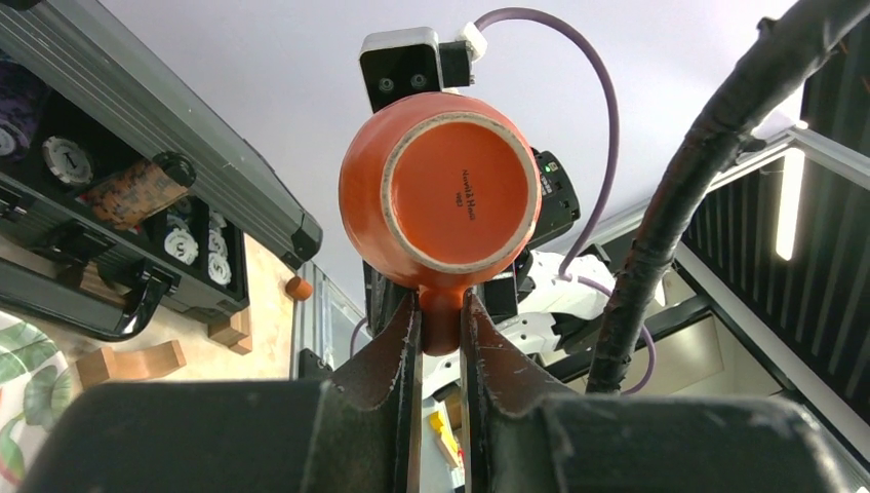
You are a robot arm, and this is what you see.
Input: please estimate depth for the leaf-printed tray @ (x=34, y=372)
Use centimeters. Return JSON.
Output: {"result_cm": 29.7}
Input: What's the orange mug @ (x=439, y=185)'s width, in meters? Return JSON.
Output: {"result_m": 0.052}
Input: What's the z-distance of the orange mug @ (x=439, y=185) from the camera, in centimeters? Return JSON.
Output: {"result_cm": 10.7}
